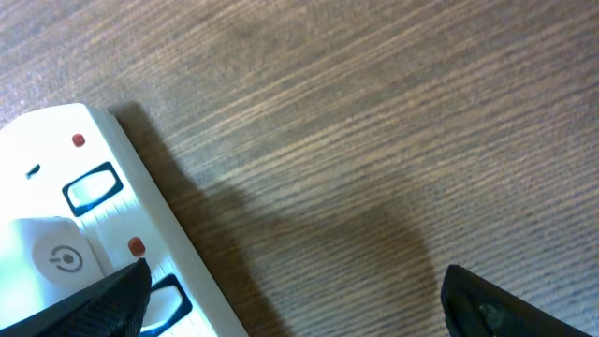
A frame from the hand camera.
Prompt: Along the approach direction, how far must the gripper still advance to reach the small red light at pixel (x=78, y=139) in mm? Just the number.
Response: 48

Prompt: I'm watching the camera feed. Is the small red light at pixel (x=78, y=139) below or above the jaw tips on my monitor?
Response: above

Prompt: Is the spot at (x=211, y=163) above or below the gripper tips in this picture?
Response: above

